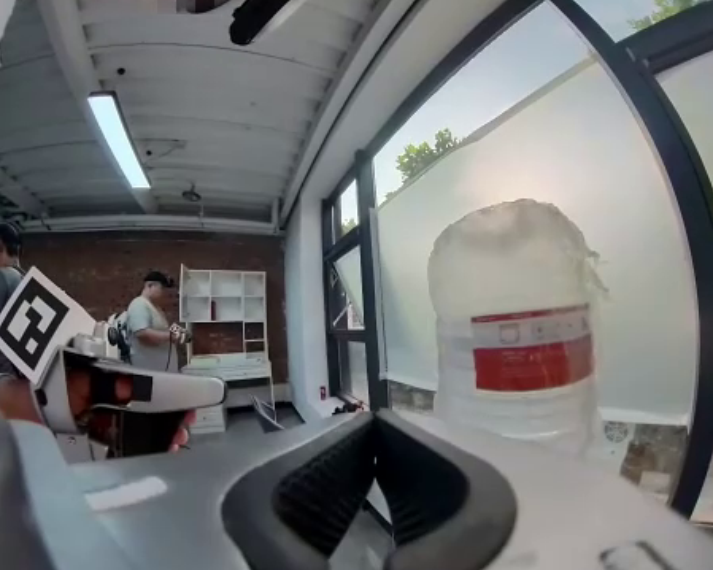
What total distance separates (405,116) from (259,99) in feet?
3.885

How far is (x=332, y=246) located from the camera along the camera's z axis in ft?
8.416

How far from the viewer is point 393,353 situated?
1.616 m

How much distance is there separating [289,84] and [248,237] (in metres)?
2.388

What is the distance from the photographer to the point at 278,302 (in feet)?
11.387

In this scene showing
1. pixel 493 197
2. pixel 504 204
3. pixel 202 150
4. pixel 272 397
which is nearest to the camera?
pixel 504 204

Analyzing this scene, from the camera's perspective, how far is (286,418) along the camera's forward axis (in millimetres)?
2804

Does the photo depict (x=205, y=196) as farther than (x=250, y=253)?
No

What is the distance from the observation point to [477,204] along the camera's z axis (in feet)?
3.264

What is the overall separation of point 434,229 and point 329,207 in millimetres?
1850

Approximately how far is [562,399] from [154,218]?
383.8 centimetres

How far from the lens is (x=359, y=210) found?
6.192 ft

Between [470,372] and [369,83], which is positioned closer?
[470,372]

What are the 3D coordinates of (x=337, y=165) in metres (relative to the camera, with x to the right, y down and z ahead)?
(-0.194, -1.151, 2.192)

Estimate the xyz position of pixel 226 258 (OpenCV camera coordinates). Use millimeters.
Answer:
(-1893, -395, 3280)

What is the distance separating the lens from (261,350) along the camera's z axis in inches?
124.81

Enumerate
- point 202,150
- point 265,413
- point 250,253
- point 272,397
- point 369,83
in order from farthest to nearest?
1. point 250,253
2. point 272,397
3. point 202,150
4. point 369,83
5. point 265,413

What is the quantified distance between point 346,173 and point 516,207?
7.672ft

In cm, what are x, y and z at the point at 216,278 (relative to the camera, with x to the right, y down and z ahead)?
(-189.6, -9.2, 303.6)

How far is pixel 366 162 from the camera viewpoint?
1.941 meters

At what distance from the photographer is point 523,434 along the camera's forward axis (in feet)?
0.748

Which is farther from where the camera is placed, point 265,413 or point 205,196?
point 205,196

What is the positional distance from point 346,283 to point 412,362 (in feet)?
3.985
